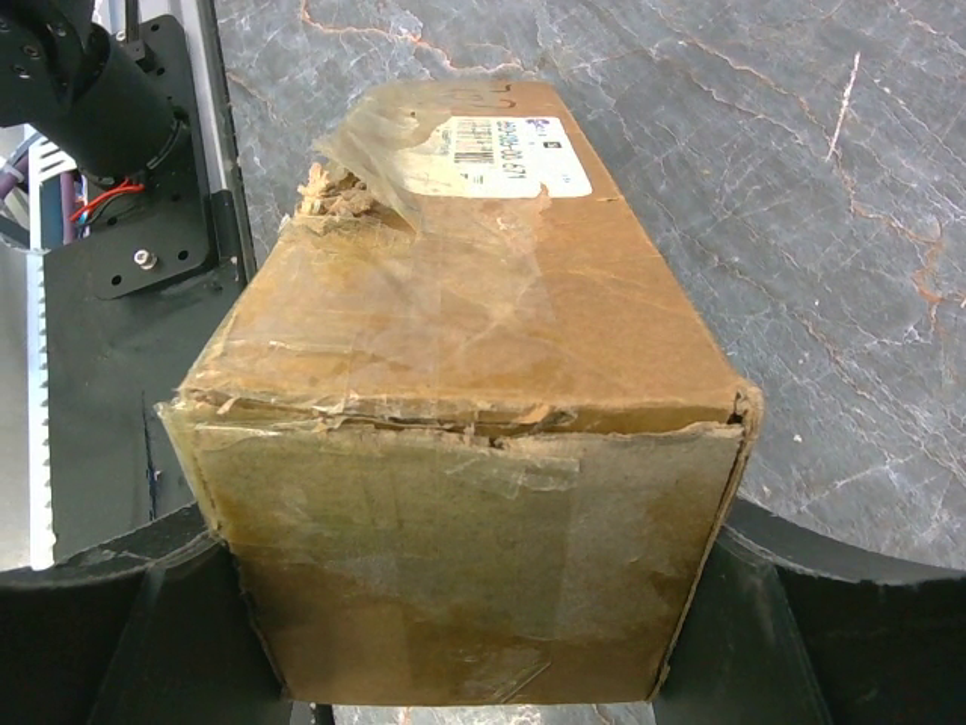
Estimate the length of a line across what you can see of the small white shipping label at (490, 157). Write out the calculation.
Actual size ≈ 4.8 cm
Endpoints: (393, 157), (577, 157)
Size in pixels = 577 - 393 = 184 px
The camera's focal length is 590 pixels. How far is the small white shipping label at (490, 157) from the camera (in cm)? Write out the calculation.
Distance = focal length · actual size / size in pixels = 590 · 4.8 / 184 = 15.4 cm
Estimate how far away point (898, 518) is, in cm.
22.8
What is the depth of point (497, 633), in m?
0.091
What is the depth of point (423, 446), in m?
0.071
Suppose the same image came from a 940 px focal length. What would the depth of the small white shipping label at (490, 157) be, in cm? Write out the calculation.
Distance = focal length · actual size / size in pixels = 940 · 4.8 / 184 = 24.5 cm
